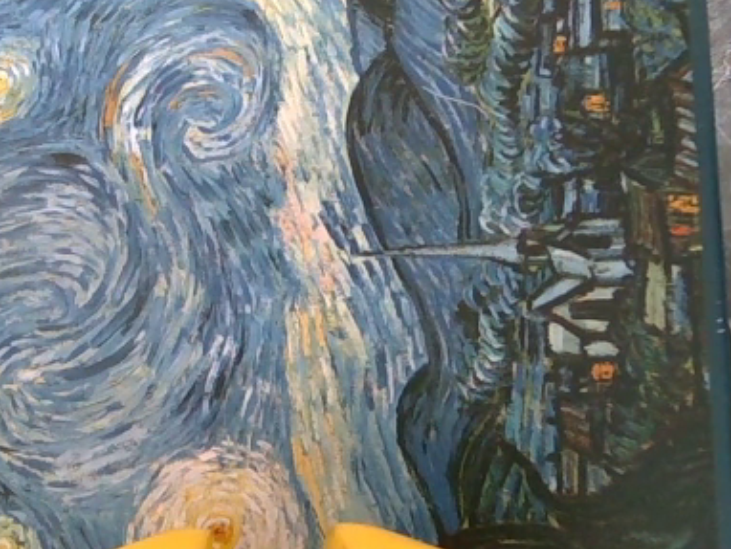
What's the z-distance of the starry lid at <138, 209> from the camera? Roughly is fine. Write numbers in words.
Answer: Four inches
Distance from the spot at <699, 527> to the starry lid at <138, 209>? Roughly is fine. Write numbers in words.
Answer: Three inches
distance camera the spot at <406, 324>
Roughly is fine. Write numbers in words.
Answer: Four inches
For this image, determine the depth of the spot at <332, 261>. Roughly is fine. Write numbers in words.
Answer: Four inches
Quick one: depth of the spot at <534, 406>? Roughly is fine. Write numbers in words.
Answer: Four inches
